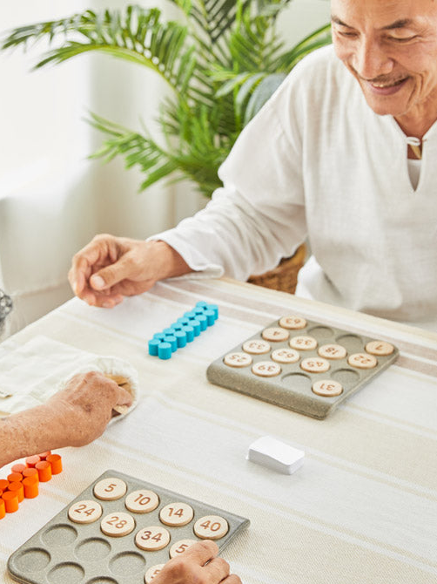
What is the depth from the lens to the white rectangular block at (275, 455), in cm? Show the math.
Opposite edges: (250, 444), (301, 465)
Physical size across the line of sight ~ 8.2 cm
Size in the image = sqrt((301 - 250)**2 + (465 - 444)**2) = 55 px
Focal length ~ 910 px
Distance = focal length * physical size / size in the image = 910 * 8.2 / 55 = 135.7 cm
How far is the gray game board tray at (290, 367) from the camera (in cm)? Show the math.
Opposite edges: (207, 378), (397, 350)
Physical size across the line of sight ~ 33.3 cm
Size in the image = sqrt((397 - 207)**2 + (378 - 350)**2) = 192 px
Distance = focal length * physical size / size in the image = 910 * 33.3 / 192 = 157.8 cm
